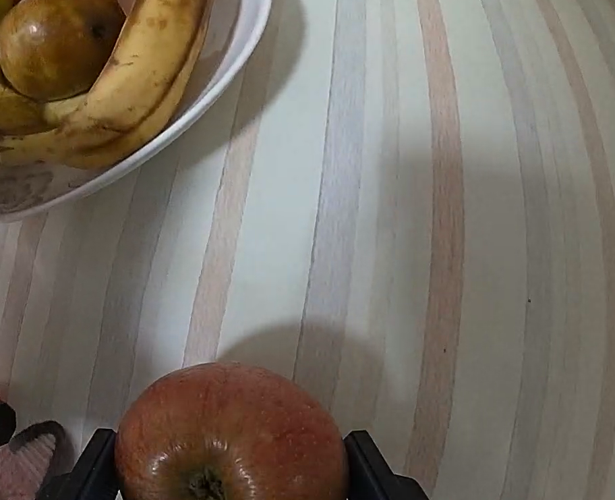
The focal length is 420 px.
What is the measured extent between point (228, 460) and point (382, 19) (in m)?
0.212

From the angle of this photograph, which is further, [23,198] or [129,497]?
[23,198]

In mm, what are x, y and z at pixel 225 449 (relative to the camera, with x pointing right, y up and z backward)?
(-15, -39, -73)

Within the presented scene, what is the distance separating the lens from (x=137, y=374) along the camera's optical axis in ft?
0.465

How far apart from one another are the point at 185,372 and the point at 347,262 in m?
0.077

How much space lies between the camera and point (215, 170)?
0.168 metres

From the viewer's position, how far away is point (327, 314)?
14.6 cm

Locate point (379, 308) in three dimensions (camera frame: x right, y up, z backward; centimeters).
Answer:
(2.6, -2.0, -14.6)

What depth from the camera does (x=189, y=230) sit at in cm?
16.0

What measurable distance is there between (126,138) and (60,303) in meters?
0.076

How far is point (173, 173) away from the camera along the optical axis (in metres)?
0.169

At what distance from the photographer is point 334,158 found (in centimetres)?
16.7

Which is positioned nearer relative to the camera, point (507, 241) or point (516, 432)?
point (516, 432)

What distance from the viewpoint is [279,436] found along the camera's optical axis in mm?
78

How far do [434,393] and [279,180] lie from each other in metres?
0.099

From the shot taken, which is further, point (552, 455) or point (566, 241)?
point (566, 241)

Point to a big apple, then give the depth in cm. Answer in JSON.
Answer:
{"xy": [233, 472], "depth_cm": 7.1}

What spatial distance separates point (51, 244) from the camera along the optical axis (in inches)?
6.37
